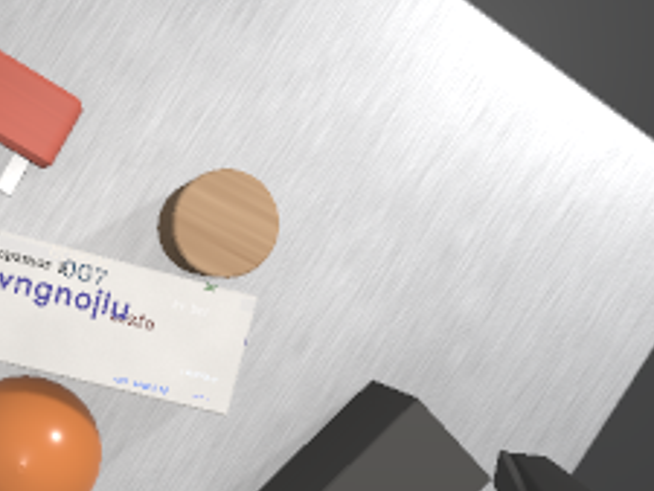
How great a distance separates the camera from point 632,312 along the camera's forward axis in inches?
16.93

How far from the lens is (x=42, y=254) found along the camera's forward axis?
0.314 metres

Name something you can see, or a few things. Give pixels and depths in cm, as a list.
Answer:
- box (111, 323): 32.0 cm
- ball (24, 451): 30.6 cm
- plug (10, 114): 34.5 cm
- cylinder (219, 225): 32.9 cm

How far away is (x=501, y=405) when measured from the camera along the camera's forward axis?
0.414m

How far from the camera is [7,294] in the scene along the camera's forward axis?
310mm

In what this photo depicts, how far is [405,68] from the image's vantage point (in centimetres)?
40.3

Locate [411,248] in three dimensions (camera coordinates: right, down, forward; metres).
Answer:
(0.034, 0.002, 0.404)

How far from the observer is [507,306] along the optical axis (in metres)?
0.415

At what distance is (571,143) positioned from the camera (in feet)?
1.386

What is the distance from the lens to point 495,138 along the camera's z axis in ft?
1.356
